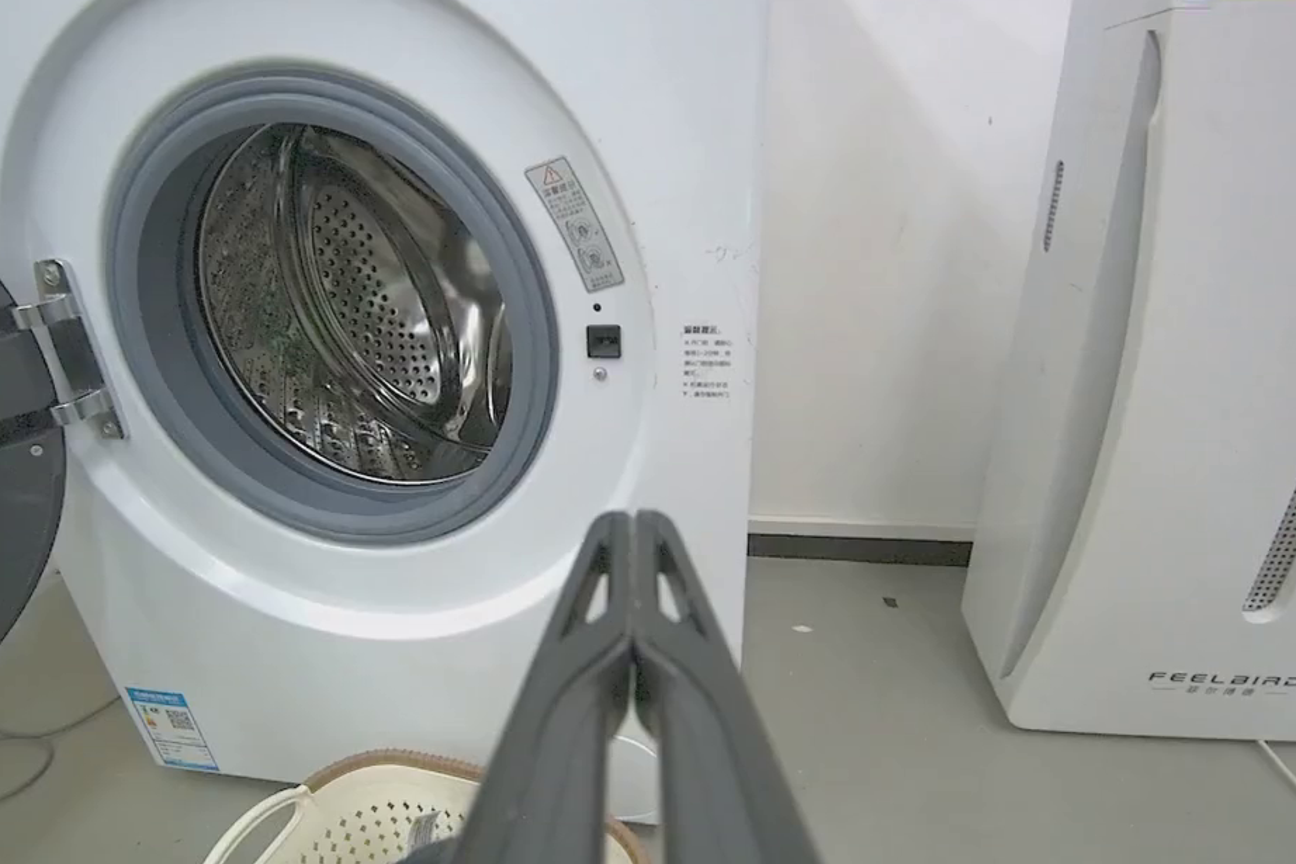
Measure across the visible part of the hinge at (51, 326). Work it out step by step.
Physical size ≈ 11.3 cm
Edges: (33, 272), (84, 421)
Apparent size = √((84 − 33)² + (421 − 272)²) = 157 px
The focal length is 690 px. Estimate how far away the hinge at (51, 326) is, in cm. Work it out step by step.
Distance = focal length × physical size ÷ apparent size = 690 × 11.3 ÷ 157 = 49.7 cm
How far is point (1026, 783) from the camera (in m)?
0.688
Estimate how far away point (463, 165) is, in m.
0.412
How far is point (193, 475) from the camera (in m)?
0.554
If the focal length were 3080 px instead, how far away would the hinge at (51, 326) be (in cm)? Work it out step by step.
Distance = focal length × physical size ÷ apparent size = 3080 × 11.3 ÷ 157 = 221.7 cm
